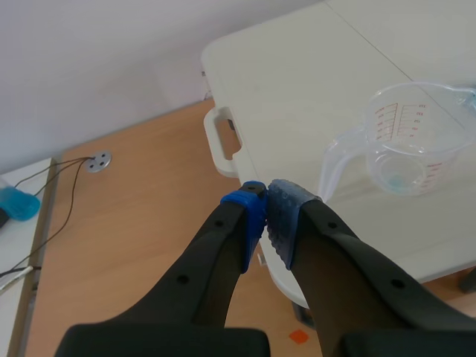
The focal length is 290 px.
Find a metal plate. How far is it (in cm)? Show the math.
Position in the image: (103, 158)
Edge pixels: (89, 171), (108, 152)
Apparent size = √((108 − 89)² + (171 − 152)²) = 27 px
Actual size ≈ 7.1 cm
Depth = focal length × actual size / apparent size = 290 × 7.1 / 27 = 76.3 cm
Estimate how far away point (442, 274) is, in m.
0.262
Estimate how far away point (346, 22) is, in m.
0.519
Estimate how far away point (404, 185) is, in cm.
30.8
